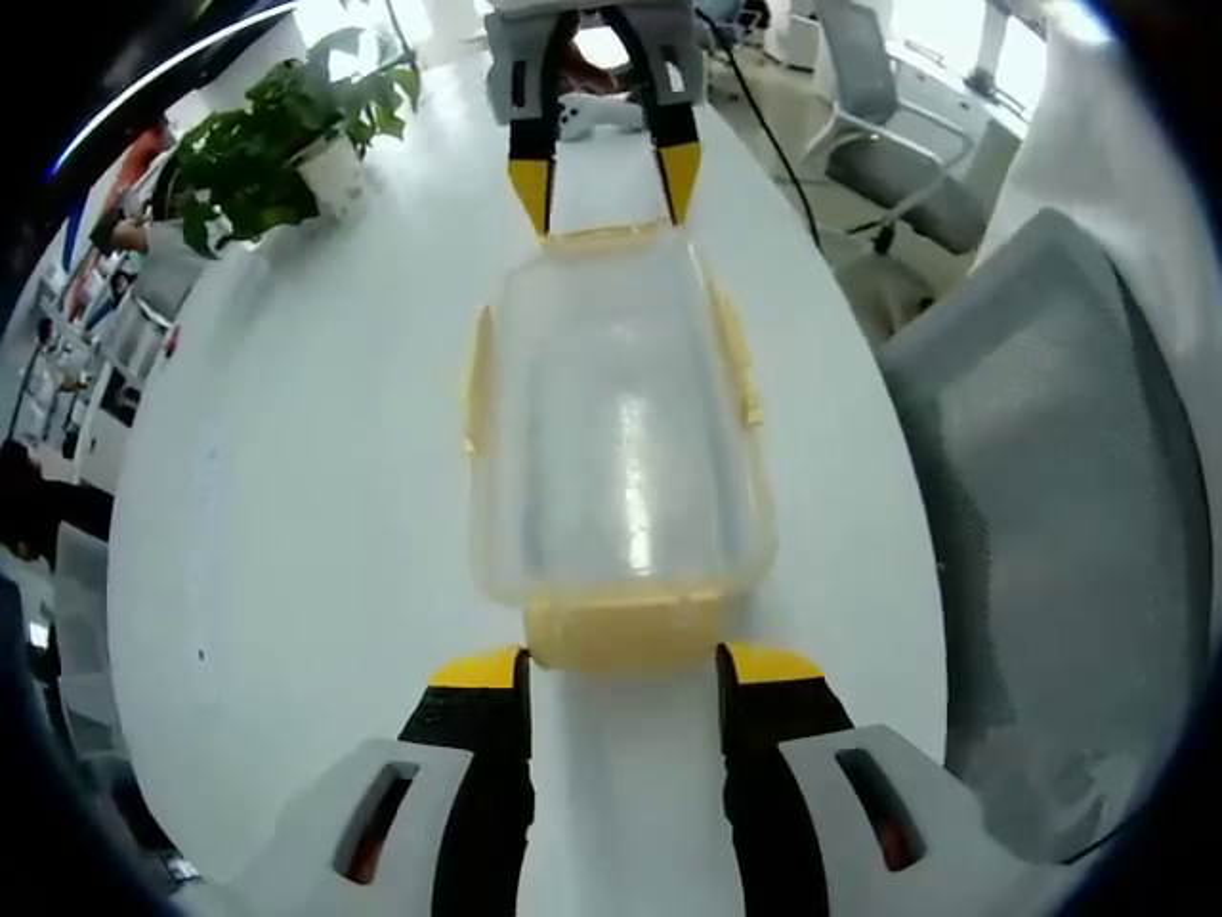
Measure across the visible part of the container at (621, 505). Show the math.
Actual size: about 15.7 cm
Edges: (473, 464), (754, 437)
Size in pixels = sqrt((754 - 473)^2 + (464 - 437)^2) = 282 px
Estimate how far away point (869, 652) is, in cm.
16.9
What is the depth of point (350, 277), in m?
0.313
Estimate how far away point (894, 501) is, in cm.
19.6
